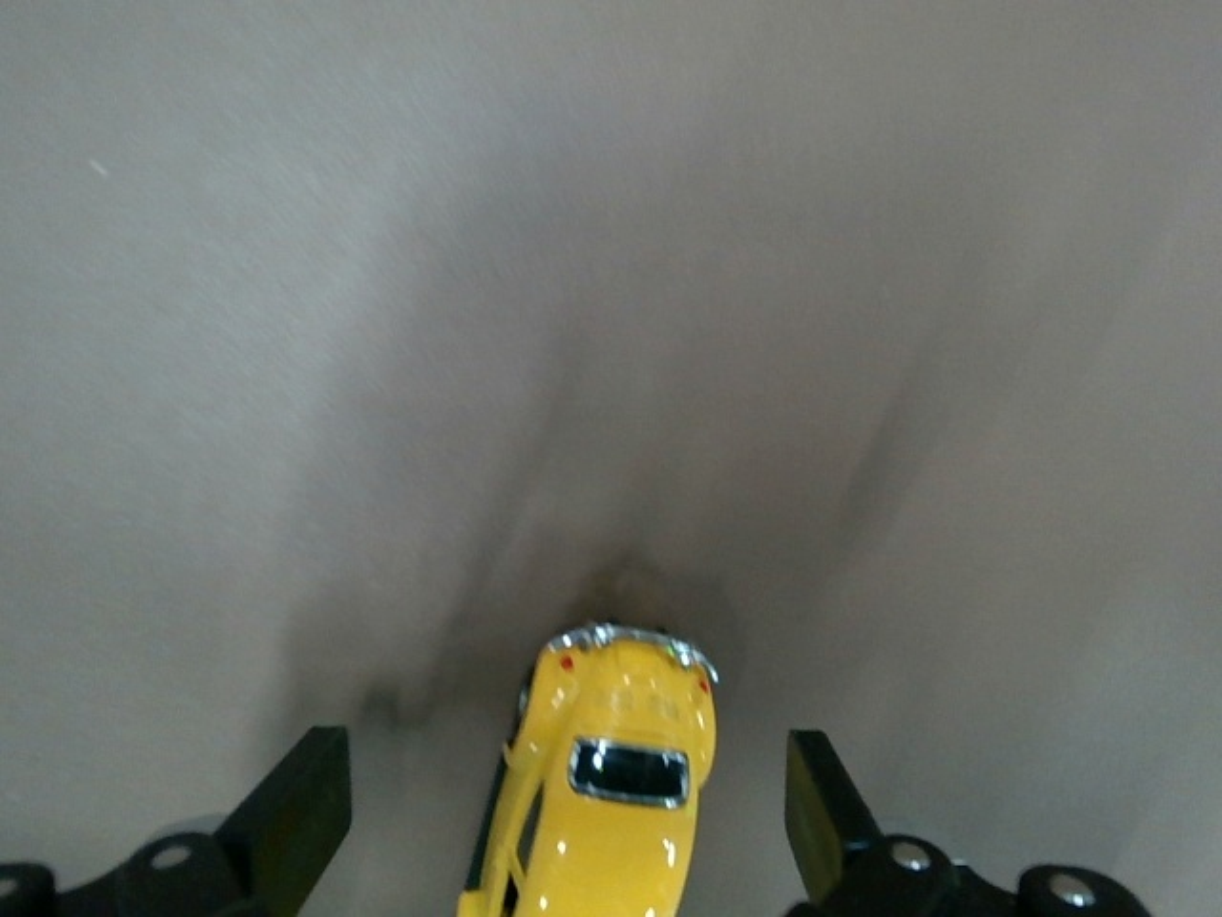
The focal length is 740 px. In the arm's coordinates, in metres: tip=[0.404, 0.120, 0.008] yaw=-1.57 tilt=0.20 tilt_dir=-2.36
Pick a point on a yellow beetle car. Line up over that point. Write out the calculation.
Yellow beetle car: at (611, 784)
Where the gripper would land: (570, 746)
Gap right in the picture ≈ 0.006 m
Gap up in the picture ≈ 0.008 m (measured parallel to the ground, though from here the point appears below the landing spot)
Picture right, in the arm's axes = (cos(yaw), sin(yaw)) = (cos(-1.57), sin(-1.57)) = (0.001, -1.000)
Picture up, in the arm's axes = (-sin(yaw), cos(yaw)) = (1.000, 0.001)
Move = gap right * picture right + gap up * picture up = 0.006 * (0.001, -1.000) + 0.008 * (1.000, 0.001) = (0.008, -0.006) m
Goal = tip + move = (0.404, 0.120) + (0.008, -0.006) = (0.412, 0.114) m
Distance to move = sqrt(0.008^2 + (-0.006)^2) = 0.010 m
Lined up before moving (within 0.02 m)? 0.010 < 0.02, so yes
